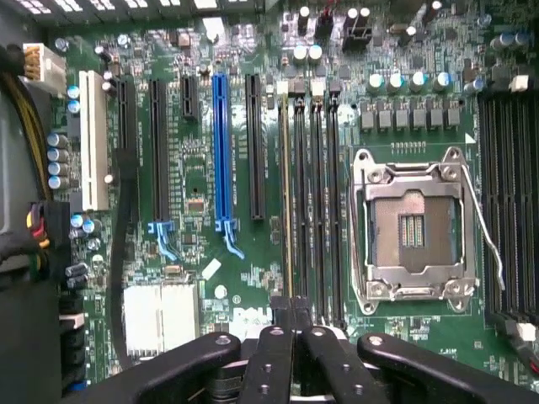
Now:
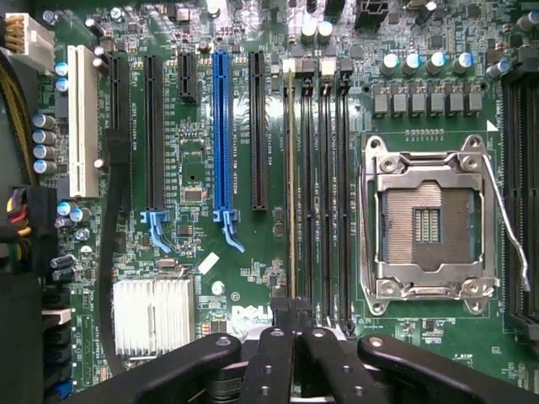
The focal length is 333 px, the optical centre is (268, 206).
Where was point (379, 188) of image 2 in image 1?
[367, 198]
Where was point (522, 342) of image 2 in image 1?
[501, 337]
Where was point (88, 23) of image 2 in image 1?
[97, 50]
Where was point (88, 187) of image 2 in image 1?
[100, 200]
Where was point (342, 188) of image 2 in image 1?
[333, 197]
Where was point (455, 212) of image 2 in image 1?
[437, 218]
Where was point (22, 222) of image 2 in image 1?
[41, 235]
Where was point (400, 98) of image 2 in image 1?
[385, 115]
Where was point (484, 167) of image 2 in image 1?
[463, 176]
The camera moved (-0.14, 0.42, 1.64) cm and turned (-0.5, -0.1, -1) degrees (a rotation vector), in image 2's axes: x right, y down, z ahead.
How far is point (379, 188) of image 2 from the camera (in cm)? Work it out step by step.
Match in image 1: (367, 198)
Lens distortion: small
With the camera's turn undone = (367, 198) rotated by (0.5, 0.1, 1) degrees = (368, 197)
Disparity in x = 368 - 379 = -11 px
Pixels from centre = 368 - 268 = 100 px
Depth = (focal length × move right - pixels from centre × move ahead) / disparity = (333 × (-0.14) - 100 × 1.64) / (-11) = (-46.62 - 164) / (-11) = -210.62 / (-11) = 19.1 cm
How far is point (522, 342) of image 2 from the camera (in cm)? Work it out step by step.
Match in image 1: (501, 337)
Lens distortion: small
With the camera's turn undone = (501, 337) rotated by (0.5, 0.1, 1) degrees = (499, 338)
Disparity in x = 499 - 522 = -23 px
Pixels from centre = 499 - 268 = 231 px
Depth = (focal length × move right - pixels from centre × move ahead) / disparity = (333 × (-0.14) - 231 × 1.64) / (-23) = (-46.62 - 378.84) / (-23) = -425.46 / (-23) = 18.5 cm
